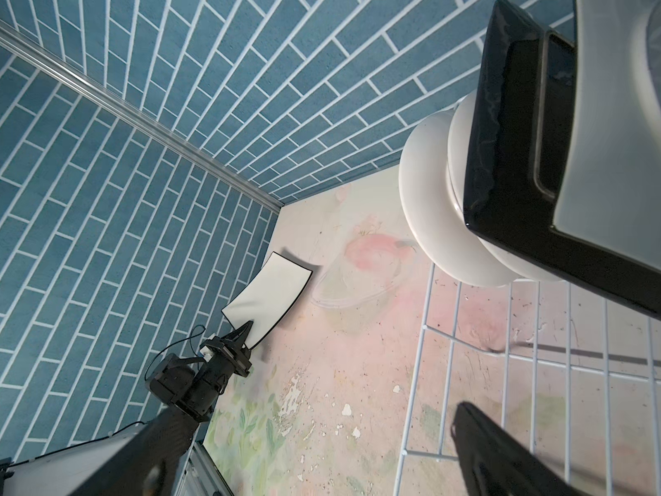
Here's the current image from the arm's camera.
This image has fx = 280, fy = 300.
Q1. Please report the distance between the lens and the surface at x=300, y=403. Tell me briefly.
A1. The depth is 538 mm.

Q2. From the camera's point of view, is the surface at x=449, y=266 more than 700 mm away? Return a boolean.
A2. false

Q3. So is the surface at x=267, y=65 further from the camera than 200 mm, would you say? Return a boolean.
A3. true

